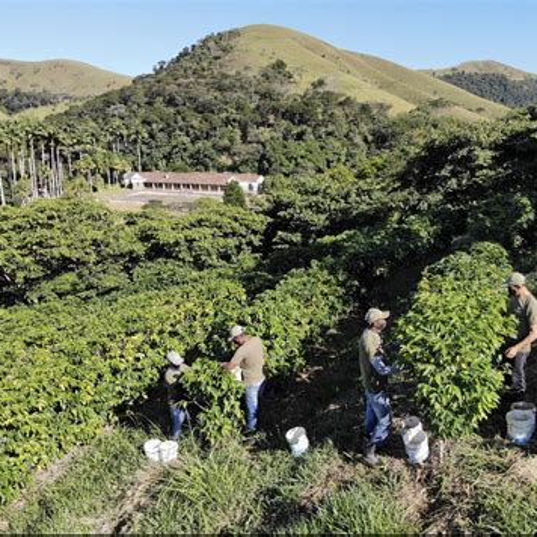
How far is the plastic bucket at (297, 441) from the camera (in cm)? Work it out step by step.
Edge pixels: (292, 427), (302, 455)
True size: about 35.7 cm
Size in the image = sqrt((302 - 292)^2 + (455 - 427)^2) = 30 px
Focal length: about 560 px
Distance = focal length * true size / size in the image = 560 * 35.7 / 30 = 666.4 cm
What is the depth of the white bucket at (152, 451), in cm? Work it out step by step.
Edge pixels: (152, 438), (152, 461)
True size: about 28.9 cm
Size in the image = 461 - 438 = 23 px
Distance = focal length * true size / size in the image = 560 * 28.9 / 23 = 703.7 cm
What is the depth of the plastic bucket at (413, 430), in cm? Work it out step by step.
Edge pixels: (408, 416), (408, 444)
True size: about 30.1 cm
Size in the image = 444 - 416 = 28 px
Distance = focal length * true size / size in the image = 560 * 30.1 / 28 = 602.0 cm
